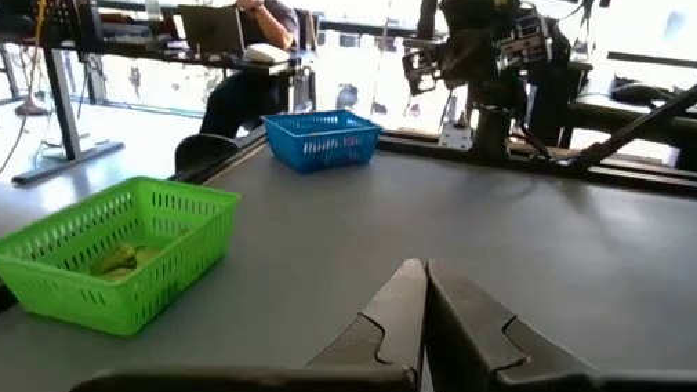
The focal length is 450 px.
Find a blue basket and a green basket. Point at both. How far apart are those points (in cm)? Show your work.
Blue basket: pixel (319, 141), depth ≈ 61.9 cm
Green basket: pixel (166, 216), depth ≈ 42.7 cm
Offset in the image plane ≈ 15.4 cm
Depth offset = 61.9 - 42.7 = 19.2 cm
Total distance = sqrt(offset in the image plane^2 + depth offset^2) = sqrt(15.4^2 + 19.2^2) = 24.6 cm
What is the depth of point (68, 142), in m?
2.795
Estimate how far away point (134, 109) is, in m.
3.706
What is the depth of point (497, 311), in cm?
7.7
